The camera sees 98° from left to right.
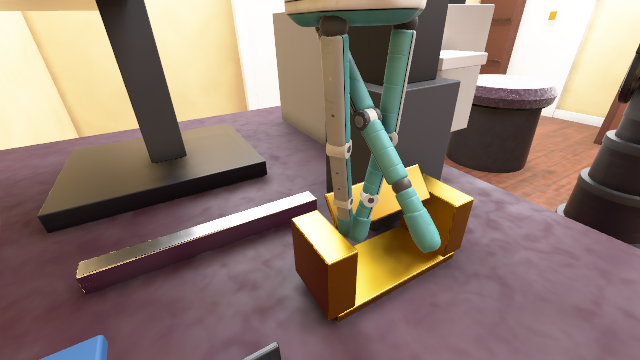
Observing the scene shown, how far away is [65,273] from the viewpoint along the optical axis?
32.3 centimetres

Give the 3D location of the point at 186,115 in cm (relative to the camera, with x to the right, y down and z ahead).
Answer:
(-113.5, -54.8, 239.6)

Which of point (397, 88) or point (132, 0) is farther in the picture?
point (132, 0)

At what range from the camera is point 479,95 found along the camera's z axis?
1949 mm

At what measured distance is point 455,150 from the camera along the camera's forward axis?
2.28m

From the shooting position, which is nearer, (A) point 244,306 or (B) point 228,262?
(A) point 244,306

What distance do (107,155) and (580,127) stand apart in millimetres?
4016

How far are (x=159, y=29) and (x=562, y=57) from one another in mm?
3954

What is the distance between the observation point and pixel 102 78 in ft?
6.64

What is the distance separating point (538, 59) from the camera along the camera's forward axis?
3261 millimetres

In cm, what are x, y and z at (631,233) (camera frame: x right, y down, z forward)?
(59.8, 10.3, 54.2)

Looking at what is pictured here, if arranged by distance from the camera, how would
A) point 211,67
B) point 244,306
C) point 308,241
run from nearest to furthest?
1. point 308,241
2. point 244,306
3. point 211,67

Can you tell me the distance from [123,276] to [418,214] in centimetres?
31.7

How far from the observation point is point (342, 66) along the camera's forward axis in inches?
6.22

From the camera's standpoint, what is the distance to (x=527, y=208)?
0.41 metres

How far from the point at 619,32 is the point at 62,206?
4243 mm

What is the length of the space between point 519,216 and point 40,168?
87.1cm

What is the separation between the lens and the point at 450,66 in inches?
18.69

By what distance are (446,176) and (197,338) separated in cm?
44.3

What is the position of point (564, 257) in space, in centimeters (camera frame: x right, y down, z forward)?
(28.3, 9.0, 32.6)

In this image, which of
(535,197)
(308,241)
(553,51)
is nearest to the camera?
(308,241)

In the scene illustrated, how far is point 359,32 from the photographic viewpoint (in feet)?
1.06

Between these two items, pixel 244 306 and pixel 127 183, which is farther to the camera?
pixel 127 183
